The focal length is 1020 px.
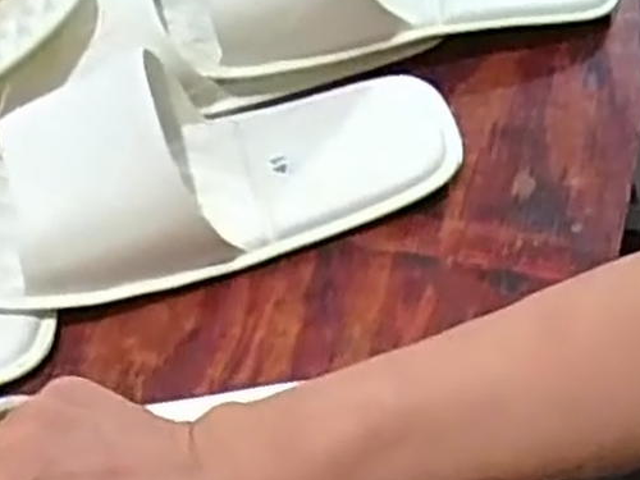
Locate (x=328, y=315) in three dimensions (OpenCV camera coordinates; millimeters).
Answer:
(4, 32, 425)

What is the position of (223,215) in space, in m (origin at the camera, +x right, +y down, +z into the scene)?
(-0.042, -0.010, 0.450)

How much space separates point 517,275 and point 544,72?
0.123m

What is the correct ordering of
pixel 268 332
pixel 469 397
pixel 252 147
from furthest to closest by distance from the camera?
pixel 252 147 > pixel 268 332 > pixel 469 397

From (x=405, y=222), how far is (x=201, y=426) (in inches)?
5.80

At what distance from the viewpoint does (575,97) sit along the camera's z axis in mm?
483

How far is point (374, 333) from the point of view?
41.4 centimetres

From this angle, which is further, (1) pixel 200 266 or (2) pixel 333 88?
(2) pixel 333 88

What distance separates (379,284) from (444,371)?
95 millimetres

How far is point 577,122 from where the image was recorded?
47.2 centimetres

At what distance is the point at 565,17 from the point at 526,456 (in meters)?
0.249

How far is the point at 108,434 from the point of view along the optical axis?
33.3 cm

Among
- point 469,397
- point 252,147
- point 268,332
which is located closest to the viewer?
point 469,397

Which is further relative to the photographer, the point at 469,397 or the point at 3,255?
the point at 3,255

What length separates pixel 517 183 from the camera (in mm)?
454

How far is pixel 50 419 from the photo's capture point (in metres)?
0.330

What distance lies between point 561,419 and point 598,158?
0.543 feet

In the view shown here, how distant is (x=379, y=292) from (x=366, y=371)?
0.083 metres

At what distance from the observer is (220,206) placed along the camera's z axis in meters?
0.453

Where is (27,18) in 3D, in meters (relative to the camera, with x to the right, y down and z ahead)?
(-0.129, -0.097, 0.474)

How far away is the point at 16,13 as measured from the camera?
1.582 ft

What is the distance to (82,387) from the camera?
0.351m

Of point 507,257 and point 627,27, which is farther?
point 627,27
